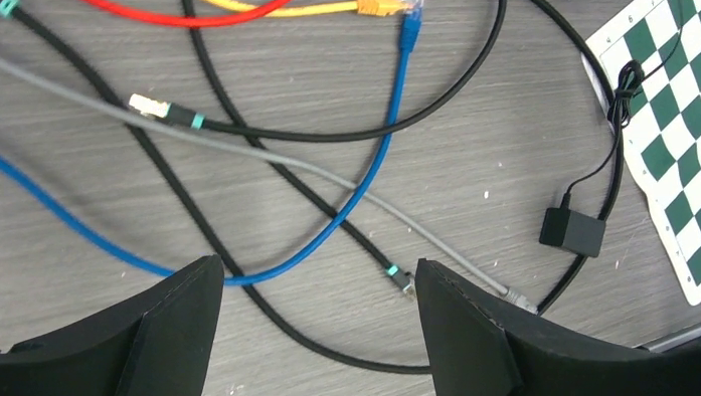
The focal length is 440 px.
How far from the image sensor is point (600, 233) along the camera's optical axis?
407mm

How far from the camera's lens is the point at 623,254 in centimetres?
45.8

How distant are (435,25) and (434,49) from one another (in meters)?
0.019

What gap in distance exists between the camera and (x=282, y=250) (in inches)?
12.05

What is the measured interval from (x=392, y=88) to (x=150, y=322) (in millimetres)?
283

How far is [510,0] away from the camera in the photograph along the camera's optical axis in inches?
15.02

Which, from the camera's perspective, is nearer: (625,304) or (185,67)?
(185,67)

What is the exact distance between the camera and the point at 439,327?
122 millimetres

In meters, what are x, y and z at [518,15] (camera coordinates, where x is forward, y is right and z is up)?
(0.386, 0.144, 0.157)

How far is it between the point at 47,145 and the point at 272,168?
13.6cm

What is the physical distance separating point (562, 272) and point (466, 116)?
0.606 feet

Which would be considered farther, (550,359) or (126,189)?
(126,189)

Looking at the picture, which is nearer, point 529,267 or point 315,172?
point 315,172

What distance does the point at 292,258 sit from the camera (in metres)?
0.292

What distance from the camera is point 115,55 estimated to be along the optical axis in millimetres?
257

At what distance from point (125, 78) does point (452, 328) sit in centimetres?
24.6

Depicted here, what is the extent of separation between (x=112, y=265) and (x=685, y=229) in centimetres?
56.8

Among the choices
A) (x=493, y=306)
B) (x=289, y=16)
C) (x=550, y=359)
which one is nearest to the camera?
(x=550, y=359)

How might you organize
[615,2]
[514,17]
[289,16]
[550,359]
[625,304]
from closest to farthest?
1. [550,359]
2. [289,16]
3. [514,17]
4. [615,2]
5. [625,304]

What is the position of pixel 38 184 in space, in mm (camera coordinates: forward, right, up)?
(243, -183, 8)

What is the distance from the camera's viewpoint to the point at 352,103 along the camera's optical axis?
12.76 inches

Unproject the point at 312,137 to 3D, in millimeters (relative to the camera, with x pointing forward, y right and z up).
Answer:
(295, -26, 41)

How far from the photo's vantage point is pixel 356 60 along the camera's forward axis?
1.064 ft
